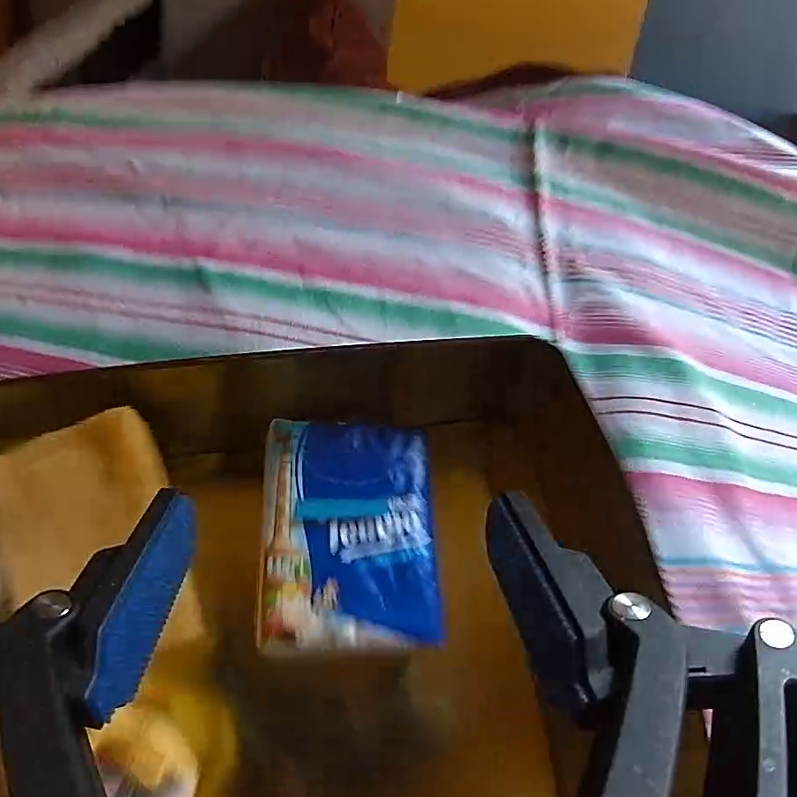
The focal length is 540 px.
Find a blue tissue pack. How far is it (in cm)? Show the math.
Location: (349, 517)
Edges: (263, 535), (433, 535)
Size in the image = 433 - 263 = 170 px
Actual size ~ 4.9 cm
Depth = focal length * actual size / size in the image = 540 * 4.9 / 170 = 15.6 cm
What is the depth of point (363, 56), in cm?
64.4
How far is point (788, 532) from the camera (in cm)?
18.1
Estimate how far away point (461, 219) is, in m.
0.28
